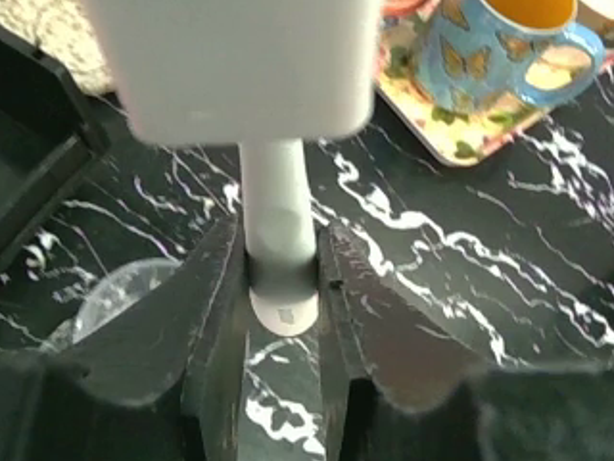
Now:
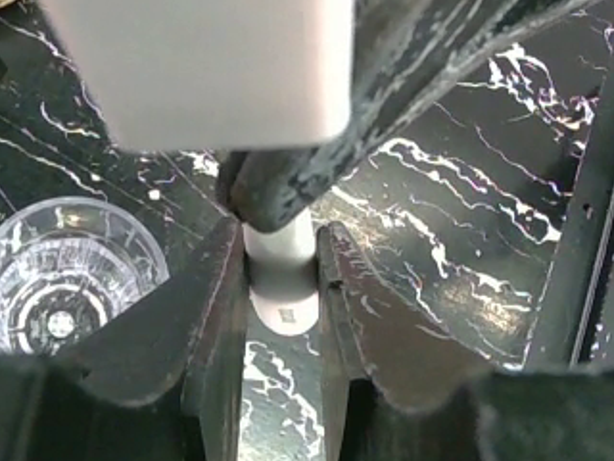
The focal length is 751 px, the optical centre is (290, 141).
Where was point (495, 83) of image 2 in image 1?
[557, 187]
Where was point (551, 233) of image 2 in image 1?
[610, 336]
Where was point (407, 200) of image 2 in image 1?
[468, 292]
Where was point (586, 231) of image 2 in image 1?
out of view
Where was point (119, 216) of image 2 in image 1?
hidden
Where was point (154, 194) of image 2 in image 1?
hidden
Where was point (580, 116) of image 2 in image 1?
out of view
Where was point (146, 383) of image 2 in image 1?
on the gripper
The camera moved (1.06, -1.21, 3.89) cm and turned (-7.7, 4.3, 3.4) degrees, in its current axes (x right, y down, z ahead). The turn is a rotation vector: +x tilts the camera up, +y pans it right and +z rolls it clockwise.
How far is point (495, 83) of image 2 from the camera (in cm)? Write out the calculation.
Match in image 1: (557, 187)
Lens distortion: small
Without the rotation = (557, 187) rotated by (7.7, -4.3, -3.4) degrees = (495, 72)
Disparity in y = 72 - 83 = -11 px
Pixels from centre = 72 - 141 = -69 px
Depth = (focal length * move down - pixels from centre * move ahead) / disparity = (751 * (-1.21) - (-69) * 3.89) / (-11) = (-908.71 - (-268.41)) / (-11) = -640.3 / (-11) = 58.2 cm
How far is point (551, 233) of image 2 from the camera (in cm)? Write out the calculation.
Match in image 1: (610, 336)
Lens distortion: small
Without the rotation = (610, 336) rotated by (7.7, -4.3, -3.4) degrees = (546, 211)
Disparity in y = 211 - 233 = -22 px
Pixels from centre = 211 - 141 = 70 px
Depth = (focal length * move down - pixels from centre * move ahead) / disparity = (751 * (-1.21) - 70 * 3.89) / (-22) = (-908.71 - 272.3) / (-22) = -1181.01 / (-22) = 53.7 cm
